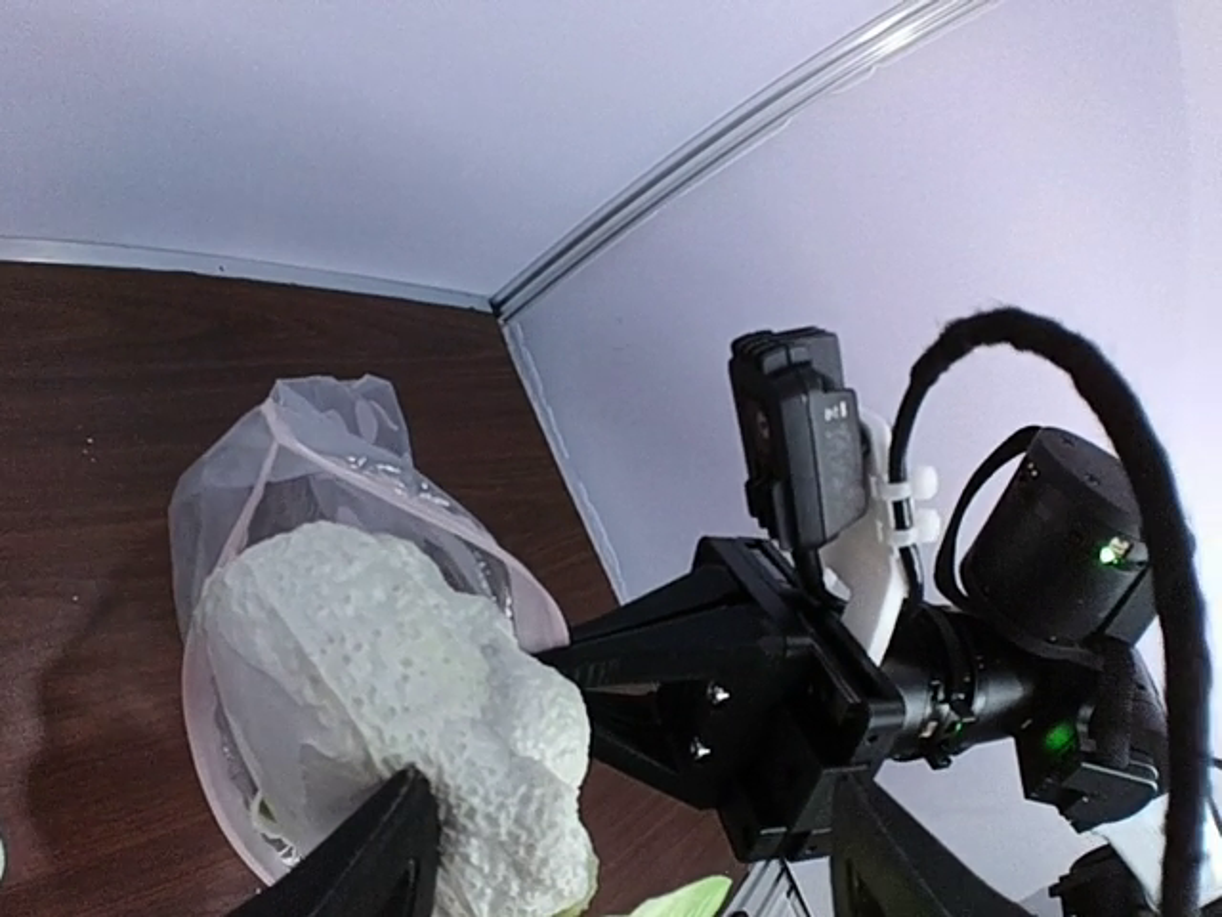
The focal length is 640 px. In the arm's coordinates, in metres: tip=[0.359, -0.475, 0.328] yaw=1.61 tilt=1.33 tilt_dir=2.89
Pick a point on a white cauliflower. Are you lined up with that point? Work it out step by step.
White cauliflower: at (363, 669)
Going straight down, the gripper lands at: (171, 847)
Gap right in the picture ~ -0.038 m (measured in the arm's xy plane; from this camera angle, the point appears right of the landing spot)
Gap up in the picture ~ 0.017 m
Picture right, in the arm's axes = (cos(yaw), sin(yaw)) = (cos(1.61), sin(1.61)) = (-0.039, 0.999)
Picture up, in the arm's axes = (-sin(yaw), cos(yaw)) = (-0.999, -0.039)
Move = gap right * picture right + gap up * picture up = -0.038 * (-0.039, 0.999) + 0.017 * (-0.999, -0.039) = (-0.016, -0.039) m
Goal = tip + move = (0.359, -0.475) + (-0.016, -0.039) = (0.343, -0.514) m
Length of the move = sqrt((-0.016)**2 + (-0.039)**2) = 0.042 m
Lined up (within 0.02 m)? 0.042 >= 0.02, so no
